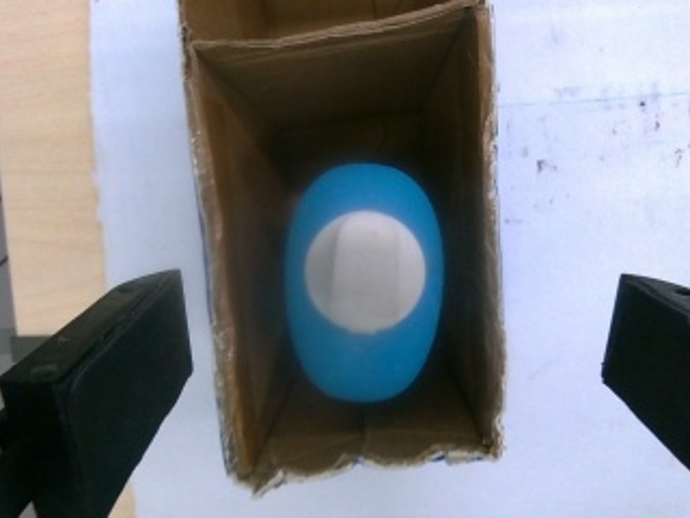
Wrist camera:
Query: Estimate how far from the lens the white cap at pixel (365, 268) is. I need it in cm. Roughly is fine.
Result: It's about 12 cm away.
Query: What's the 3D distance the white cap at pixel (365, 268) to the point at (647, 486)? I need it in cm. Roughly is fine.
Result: Estimated: 33 cm.
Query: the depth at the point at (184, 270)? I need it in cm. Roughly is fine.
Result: Somewhere near 34 cm.
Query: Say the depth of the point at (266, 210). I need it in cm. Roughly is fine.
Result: Estimated at 24 cm.
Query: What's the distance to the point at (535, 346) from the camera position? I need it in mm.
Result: Approximately 317 mm.
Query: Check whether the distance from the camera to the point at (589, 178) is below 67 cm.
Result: yes
